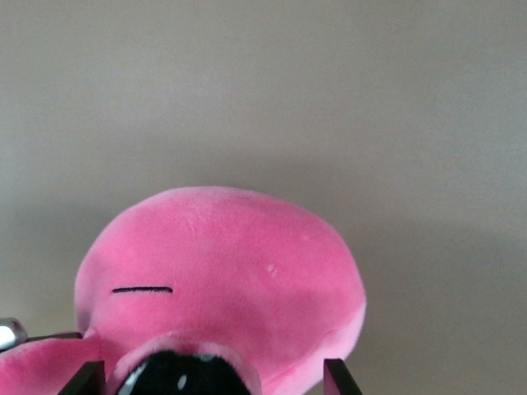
Q1. How far off is the pink toy at (216, 294) from the fingertips in each gripper direction, in cm? Format: JSON Count right and down and forward as positive.
A1. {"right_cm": 0.0, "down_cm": -2.9, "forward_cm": 1.2}

